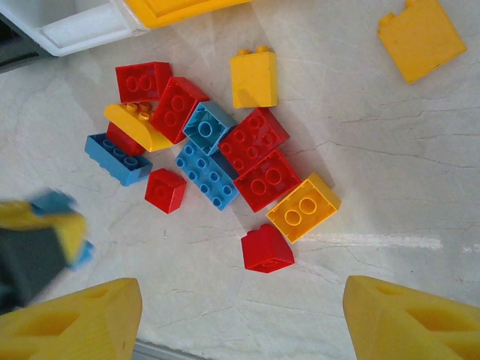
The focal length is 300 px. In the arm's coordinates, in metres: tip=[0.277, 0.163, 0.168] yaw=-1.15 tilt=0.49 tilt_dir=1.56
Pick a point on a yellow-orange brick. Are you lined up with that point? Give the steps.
Yellow-orange brick: pixel (420, 36)
Going straight down, the gripper lands at: (326, 181)
Offset right in the image ≈ 0.048 m
Offset up in the image ≈ 0.093 m
Image right, in the arm's axes = (cos(yaw), sin(yaw)) = (cos(-1.15), sin(-1.15)) = (0.408, -0.913)
Image up, in the arm's axes = (-sin(yaw), cos(yaw)) = (0.913, 0.408)
Move = offset right × image right + offset up × image up = 0.048 × (0.408, -0.913) + 0.093 × (0.913, 0.408) = (0.104, -0.006) m
New position = tip + move = (0.277, 0.163) + (0.104, -0.006) = (0.381, 0.157) m
Length of the move = √(0.104² + (-0.006)²) = 0.104 m
Lined up (within 0.02 m)? 0.104 ≥ 0.02, so no
